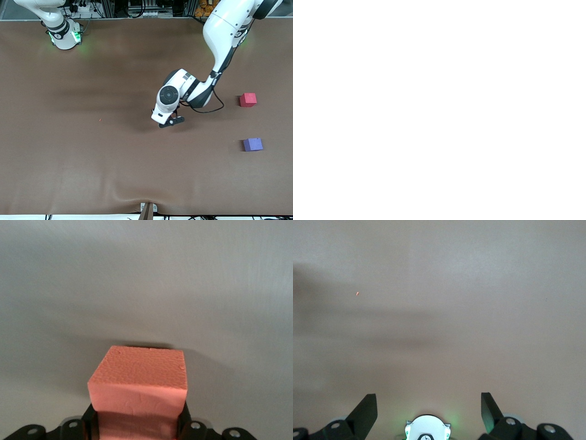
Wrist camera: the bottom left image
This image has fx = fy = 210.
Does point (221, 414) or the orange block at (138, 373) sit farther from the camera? point (221, 414)
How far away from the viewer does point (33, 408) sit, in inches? roughly 8.7 in
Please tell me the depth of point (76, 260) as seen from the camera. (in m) roughly 0.172 m
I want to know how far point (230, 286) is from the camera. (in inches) roughly 6.4 in
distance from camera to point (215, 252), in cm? roughly 15.8 cm
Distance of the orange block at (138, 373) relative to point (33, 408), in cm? roughly 15.0 cm
